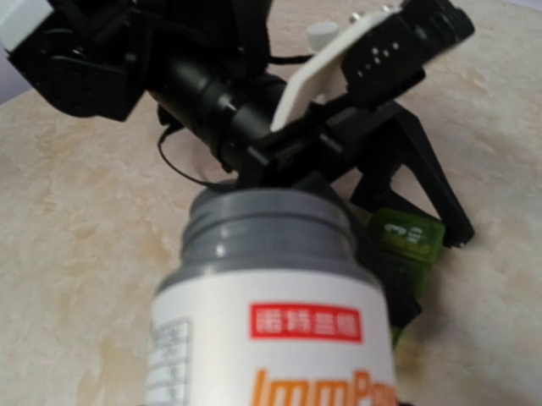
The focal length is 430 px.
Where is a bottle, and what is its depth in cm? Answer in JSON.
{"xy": [269, 317], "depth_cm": 6.7}
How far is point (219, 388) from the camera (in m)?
0.062
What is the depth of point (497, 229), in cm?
24.3
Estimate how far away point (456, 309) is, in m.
0.211
